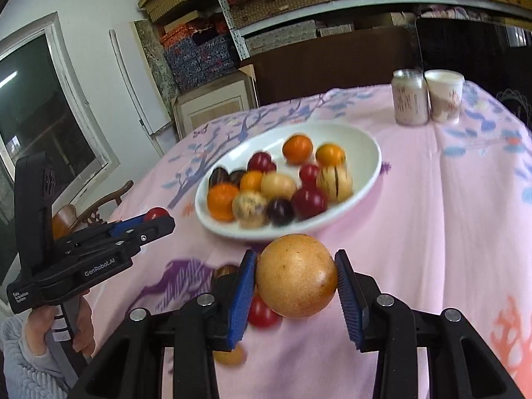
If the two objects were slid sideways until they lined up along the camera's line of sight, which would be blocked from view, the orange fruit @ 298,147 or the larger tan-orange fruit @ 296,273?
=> the orange fruit
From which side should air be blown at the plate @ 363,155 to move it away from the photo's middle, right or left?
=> left
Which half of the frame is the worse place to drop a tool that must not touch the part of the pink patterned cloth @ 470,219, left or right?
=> right
